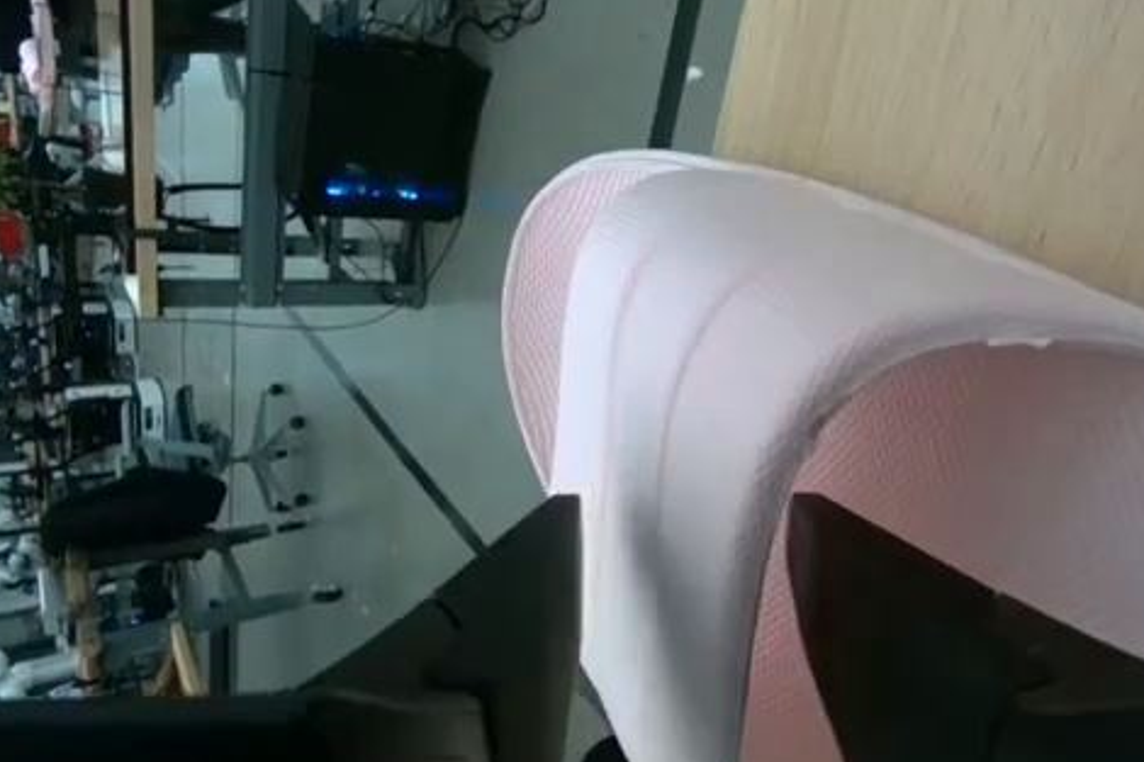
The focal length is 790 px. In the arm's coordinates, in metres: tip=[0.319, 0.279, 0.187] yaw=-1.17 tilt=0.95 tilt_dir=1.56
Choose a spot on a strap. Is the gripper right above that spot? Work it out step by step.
Strap: at (673, 424)
Spot straight below the gripper: (678, 520)
Gap right in the image: about -0.001 m
Gap up in the image: about 0.013 m
Image right, in the arm's axes = (cos(yaw), sin(yaw)) = (cos(-1.17), sin(-1.17)) = (0.390, -0.921)
Image up, in the arm's axes = (-sin(yaw), cos(yaw)) = (0.921, 0.390)
Move = gap right * image right + gap up * image up = -0.001 * (0.390, -0.921) + 0.013 * (0.921, 0.390) = (0.012, 0.006) m
Goal = tip + move = (0.319, 0.279) + (0.012, 0.006) = (0.331, 0.285) m
Length of the move = sqrt(0.012^2 + 0.006^2) = 0.013 m
Lined up (within 0.02 m)? 0.013 < 0.02, so yes
